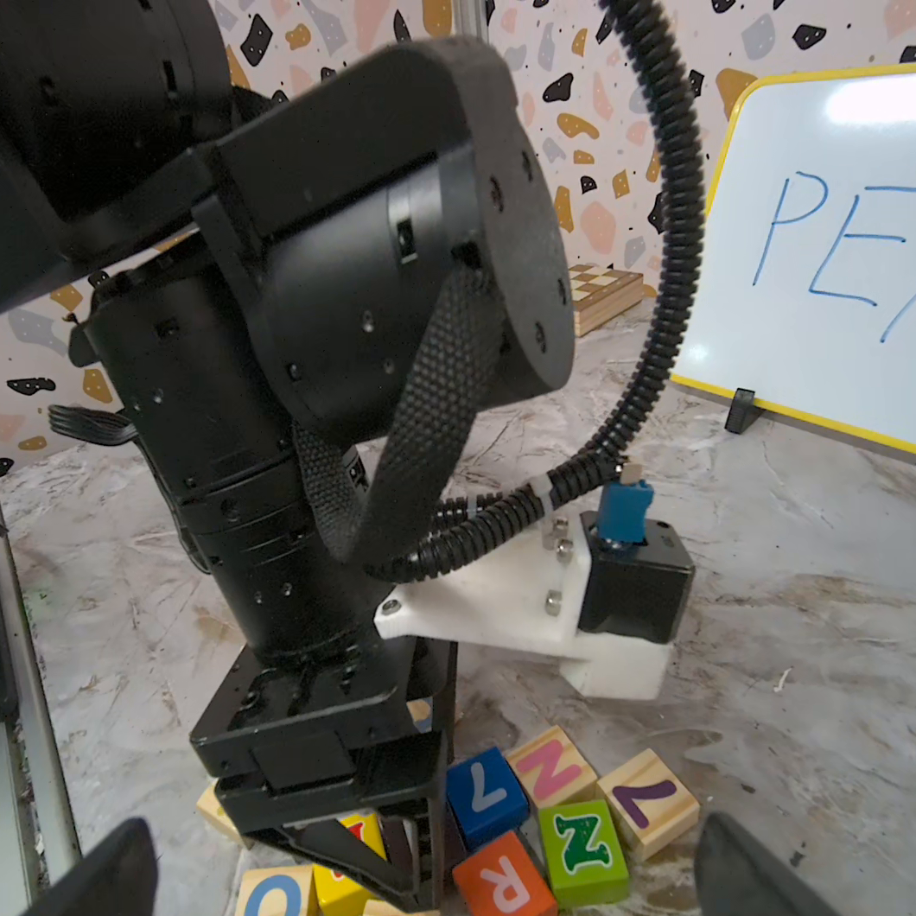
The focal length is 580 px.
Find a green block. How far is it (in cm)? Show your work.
Position in the image: (587, 869)
Endpoints: (545, 860), (621, 847)
Span in the image = √((621 − 545)² + (860 − 847)²) = 77 px
Real span ≈ 2.9 cm
Depth = focal length × real span ÷ span in the image = 580 × 2.9 ÷ 77 = 21.8 cm
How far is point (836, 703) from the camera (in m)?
0.28
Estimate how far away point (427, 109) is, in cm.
10.2
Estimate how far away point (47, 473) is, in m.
0.57
